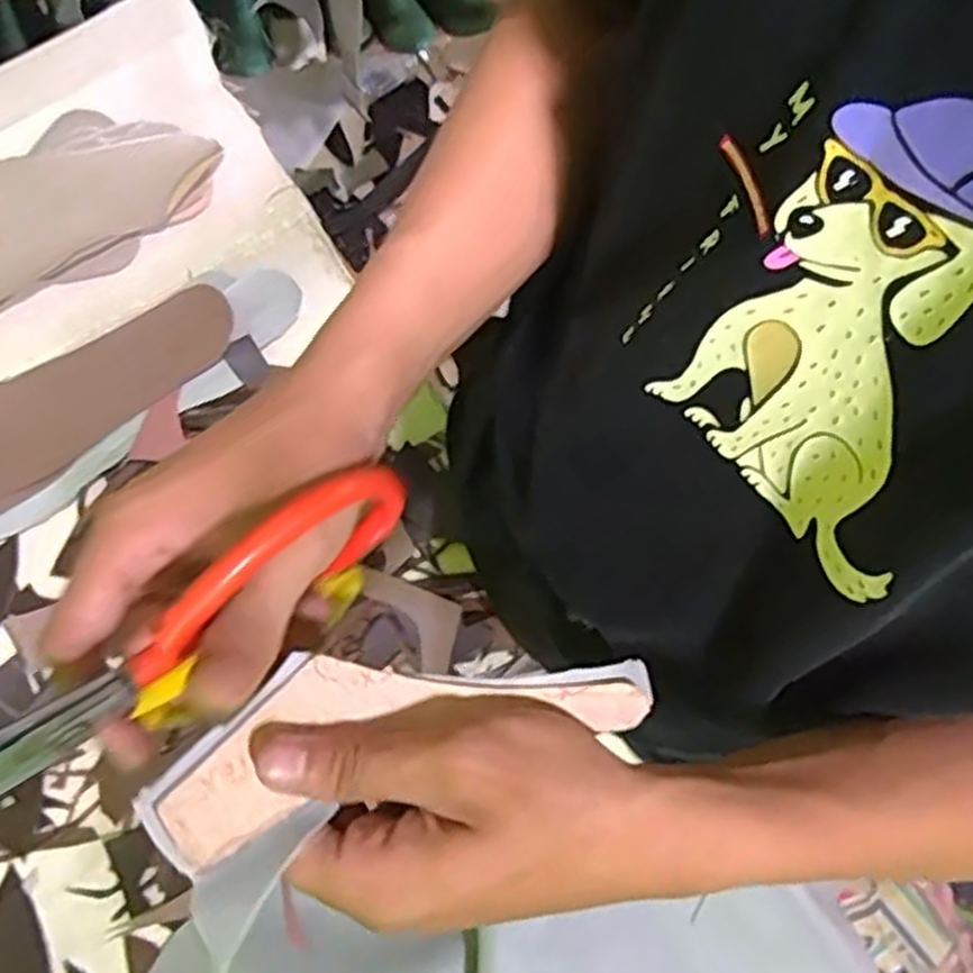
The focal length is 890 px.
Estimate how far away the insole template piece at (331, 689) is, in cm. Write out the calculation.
Edge pixels: (144, 830), (638, 663)
Physical size: about 16.7 cm
Apparent size = sqrt((638 - 144)^2 + (830 - 663)^2) = 521 px
Distance from the camera = focal length * physical size / apparent size = 890 * 16.7 / 521 = 28.5 cm
